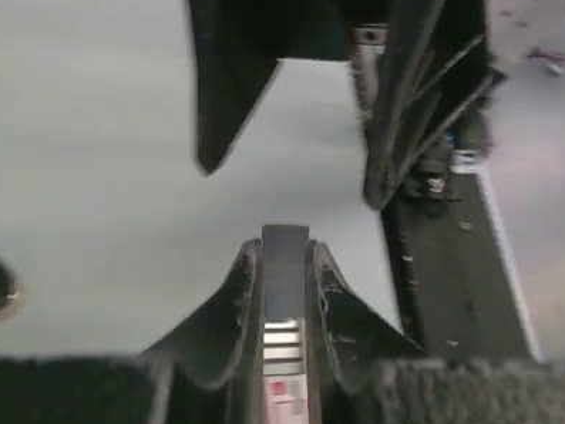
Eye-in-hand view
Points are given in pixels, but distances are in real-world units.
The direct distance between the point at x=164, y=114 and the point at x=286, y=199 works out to 15.1 cm.
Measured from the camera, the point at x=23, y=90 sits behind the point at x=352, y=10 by 29.7 cm.
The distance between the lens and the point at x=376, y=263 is 56.2 cm.
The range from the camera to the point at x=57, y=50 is 55.6 cm.
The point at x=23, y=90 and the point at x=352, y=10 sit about 40.8 cm from each other.
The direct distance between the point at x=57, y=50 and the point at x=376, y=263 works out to 38.8 cm.
